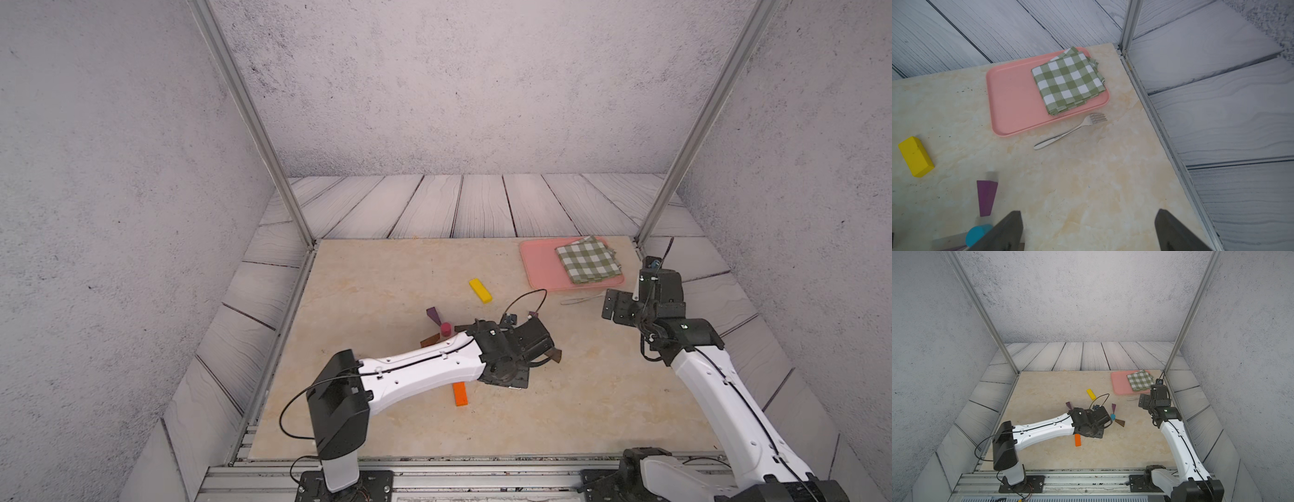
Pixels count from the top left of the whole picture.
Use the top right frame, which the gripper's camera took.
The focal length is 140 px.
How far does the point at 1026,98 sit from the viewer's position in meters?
0.377

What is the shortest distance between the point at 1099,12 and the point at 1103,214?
0.494m

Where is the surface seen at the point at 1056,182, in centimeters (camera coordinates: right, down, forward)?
(-7.3, 9.9, 30.5)

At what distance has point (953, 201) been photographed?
283mm

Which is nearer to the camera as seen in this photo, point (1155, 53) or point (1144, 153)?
point (1144, 153)

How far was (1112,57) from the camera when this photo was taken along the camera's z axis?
0.454 metres

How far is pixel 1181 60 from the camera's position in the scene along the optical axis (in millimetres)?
328

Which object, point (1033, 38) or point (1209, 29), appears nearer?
point (1209, 29)

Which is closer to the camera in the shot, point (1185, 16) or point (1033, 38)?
point (1185, 16)

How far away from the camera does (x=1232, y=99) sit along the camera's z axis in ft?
0.828

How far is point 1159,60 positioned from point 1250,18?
179mm

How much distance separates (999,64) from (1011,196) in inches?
14.17

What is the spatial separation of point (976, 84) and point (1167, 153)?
0.547m

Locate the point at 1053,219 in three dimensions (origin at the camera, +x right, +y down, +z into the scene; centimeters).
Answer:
(-7.3, 15.9, 27.8)

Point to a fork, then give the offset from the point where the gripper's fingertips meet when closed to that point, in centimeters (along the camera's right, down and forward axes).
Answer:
(1070, 130), offset (-4.9, -5.6, 25.2)

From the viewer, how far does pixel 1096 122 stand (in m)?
0.358

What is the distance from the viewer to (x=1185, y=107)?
1.118ft

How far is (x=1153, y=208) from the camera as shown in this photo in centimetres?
29.4
